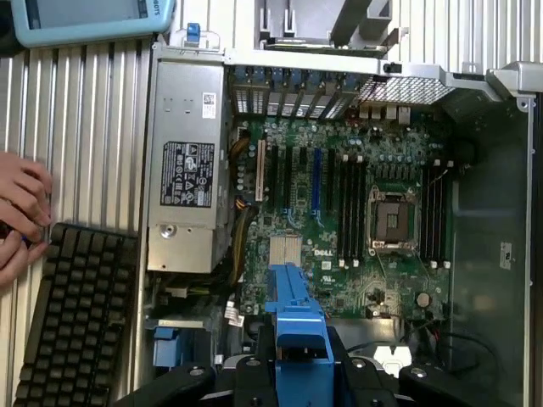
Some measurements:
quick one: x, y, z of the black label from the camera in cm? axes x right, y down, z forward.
[-8.3, -4.6, 33.4]
